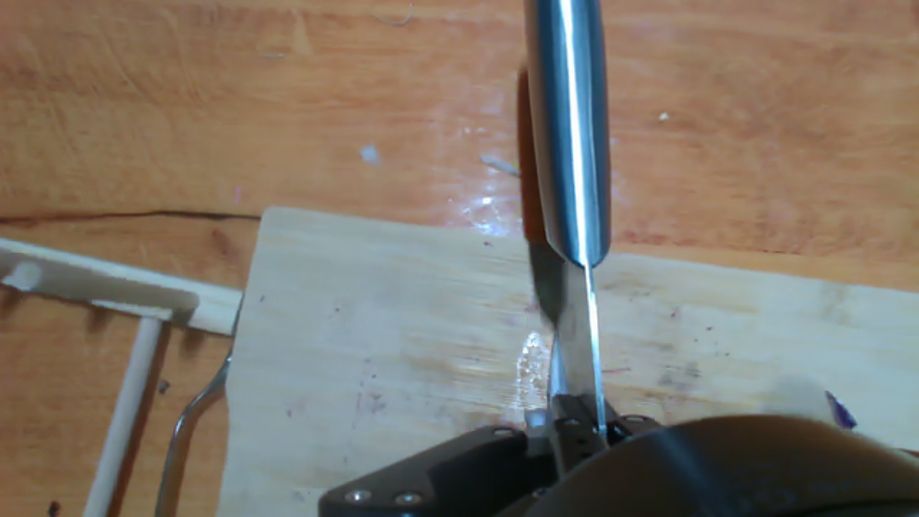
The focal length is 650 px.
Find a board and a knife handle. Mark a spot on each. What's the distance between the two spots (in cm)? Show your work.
Board: at (394, 332), depth ≈ 26.8 cm
Knife handle: at (566, 52), depth ≈ 18.0 cm
Gap in the image plane ≈ 10.5 cm
Depth gap = 26.8 - 18.0 = 8.8 cm
Straight-line distance = √(gap in the image plane² + depth gap²) = √(10.5² + 8.8²) = 13.7 cm
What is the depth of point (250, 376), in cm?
26.9
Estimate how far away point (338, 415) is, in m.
0.27
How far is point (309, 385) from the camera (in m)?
0.27
